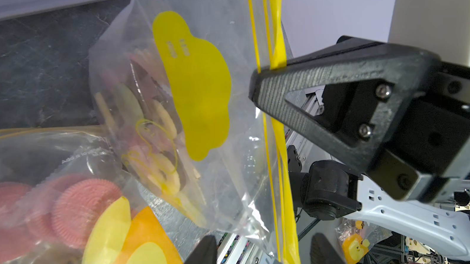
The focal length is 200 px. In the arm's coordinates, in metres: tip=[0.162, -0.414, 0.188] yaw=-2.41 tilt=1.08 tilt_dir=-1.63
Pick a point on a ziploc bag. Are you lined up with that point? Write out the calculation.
Ziploc bag: at (177, 55)
Going straight down, the gripper lands at: (141, 215)
Gap right in the picture ≈ -0.029 m, after correcting for the viewing angle (in raw pixels, the point is right of the landing spot)
Gap up in the picture ≈ 0.092 m
Picture right, in the arm's axes = (cos(yaw), sin(yaw)) = (cos(-2.41), sin(-2.41)) = (-0.744, -0.668)
Picture up, in the arm's axes = (-sin(yaw), cos(yaw)) = (0.668, -0.744)
Move = gap right · picture right + gap up · picture up = -0.029 · (-0.744, -0.668) + 0.092 · (0.668, -0.744) = (0.083, -0.049) m
New position = tip + move = (0.162, -0.414) + (0.083, -0.049) = (0.245, -0.463) m
Distance to move = √(0.083² + (-0.049)²) = 0.096 m
Lined up (within 0.02 m)? 0.096 ≥ 0.02, so no
